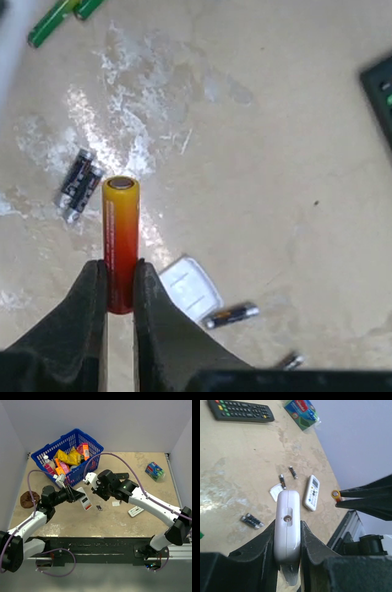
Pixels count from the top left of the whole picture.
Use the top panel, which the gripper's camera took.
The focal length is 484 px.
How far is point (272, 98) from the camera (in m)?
0.355
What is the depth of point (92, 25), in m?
0.320
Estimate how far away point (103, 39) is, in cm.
32.3
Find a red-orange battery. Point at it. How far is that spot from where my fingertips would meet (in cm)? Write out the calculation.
Where the fingertips would meet: pixel (121, 270), depth ≈ 14.9 cm
Red-orange battery: pixel (120, 223), depth ≈ 13.2 cm
Ahead = object depth − fingertip depth = 13.2 − 14.9 = -1.7 cm
Right of the fingertips ≈ 0.0 cm
Down from the fingertips ≈ -1.5 cm
Total distance = √(ahead² + right² + down²) = √((-1.7)² + 0.0² + (-1.5)²) = 2.3 cm
